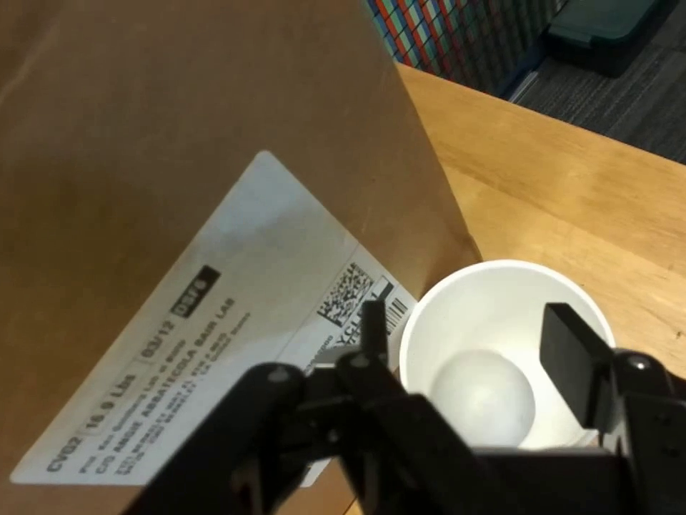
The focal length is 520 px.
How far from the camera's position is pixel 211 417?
0.103 meters

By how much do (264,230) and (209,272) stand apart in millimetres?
19

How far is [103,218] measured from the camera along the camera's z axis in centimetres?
11.4

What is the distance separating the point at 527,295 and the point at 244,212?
0.146m

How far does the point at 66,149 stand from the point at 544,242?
29.7 centimetres

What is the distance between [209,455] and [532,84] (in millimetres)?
1518

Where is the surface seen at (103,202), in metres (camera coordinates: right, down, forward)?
(-0.050, -0.012, 0.112)

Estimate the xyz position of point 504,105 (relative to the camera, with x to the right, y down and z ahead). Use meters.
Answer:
(0.122, -0.115, 0.391)

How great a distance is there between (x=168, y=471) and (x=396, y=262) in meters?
0.135

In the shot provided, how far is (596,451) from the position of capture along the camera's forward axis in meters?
0.095

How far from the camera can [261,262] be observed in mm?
153

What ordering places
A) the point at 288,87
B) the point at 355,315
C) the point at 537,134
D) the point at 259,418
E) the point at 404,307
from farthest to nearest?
the point at 537,134
the point at 404,307
the point at 355,315
the point at 288,87
the point at 259,418

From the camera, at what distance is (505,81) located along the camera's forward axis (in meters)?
1.335

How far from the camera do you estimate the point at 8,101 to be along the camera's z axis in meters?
0.093

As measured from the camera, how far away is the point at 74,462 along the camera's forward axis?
0.460 ft

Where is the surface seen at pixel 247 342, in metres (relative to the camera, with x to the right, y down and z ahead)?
(-0.030, 0.026, 0.165)

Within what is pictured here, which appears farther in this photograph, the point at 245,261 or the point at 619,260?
the point at 619,260

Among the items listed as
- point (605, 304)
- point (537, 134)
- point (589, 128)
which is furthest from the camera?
point (589, 128)

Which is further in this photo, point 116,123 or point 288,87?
point 288,87

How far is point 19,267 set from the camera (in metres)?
0.107

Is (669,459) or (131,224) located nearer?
(669,459)

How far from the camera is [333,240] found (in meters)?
0.173

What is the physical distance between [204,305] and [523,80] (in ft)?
4.736
